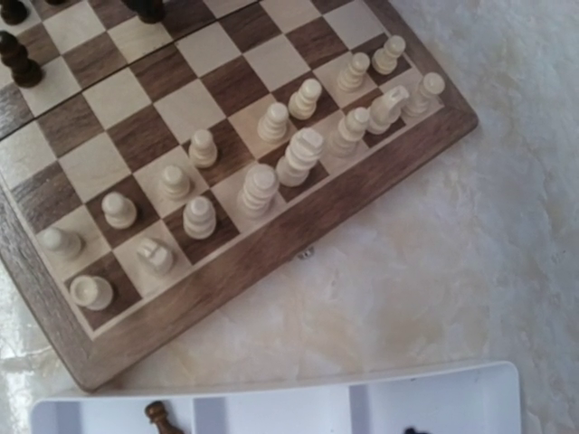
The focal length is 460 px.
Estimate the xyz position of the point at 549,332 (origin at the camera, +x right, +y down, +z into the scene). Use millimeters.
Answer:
(186, 81, 294)

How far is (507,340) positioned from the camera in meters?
0.286

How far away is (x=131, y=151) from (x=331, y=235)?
0.416 ft

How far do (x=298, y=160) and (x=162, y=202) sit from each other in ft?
0.253

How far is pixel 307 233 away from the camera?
252mm

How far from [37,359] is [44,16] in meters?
0.204

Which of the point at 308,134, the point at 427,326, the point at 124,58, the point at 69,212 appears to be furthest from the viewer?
the point at 427,326

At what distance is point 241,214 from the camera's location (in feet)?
0.811

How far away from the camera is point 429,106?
27.8cm

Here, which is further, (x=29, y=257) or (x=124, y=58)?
(x=124, y=58)

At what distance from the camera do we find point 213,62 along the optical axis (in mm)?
263

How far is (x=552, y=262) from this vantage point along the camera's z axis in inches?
12.02

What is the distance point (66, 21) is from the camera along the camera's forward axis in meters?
0.253

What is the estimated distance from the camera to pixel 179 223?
24.0cm

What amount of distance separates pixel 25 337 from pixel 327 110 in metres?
0.219

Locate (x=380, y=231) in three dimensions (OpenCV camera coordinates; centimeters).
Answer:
(6.0, 0.9, 28.6)

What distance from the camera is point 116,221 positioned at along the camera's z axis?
0.225m

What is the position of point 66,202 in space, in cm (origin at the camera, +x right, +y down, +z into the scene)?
(-11.6, -0.8, 23.1)

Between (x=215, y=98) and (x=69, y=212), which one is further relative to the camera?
(x=215, y=98)

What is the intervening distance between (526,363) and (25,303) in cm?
31.1

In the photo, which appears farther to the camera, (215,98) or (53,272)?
(215,98)

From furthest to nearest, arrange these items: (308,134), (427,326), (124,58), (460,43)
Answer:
(460,43) > (427,326) > (124,58) > (308,134)

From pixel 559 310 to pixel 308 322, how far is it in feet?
0.609
